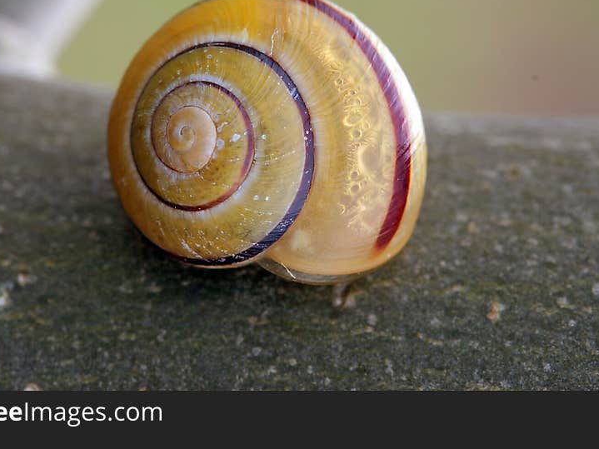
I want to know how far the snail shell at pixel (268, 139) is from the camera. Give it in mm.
59 millimetres

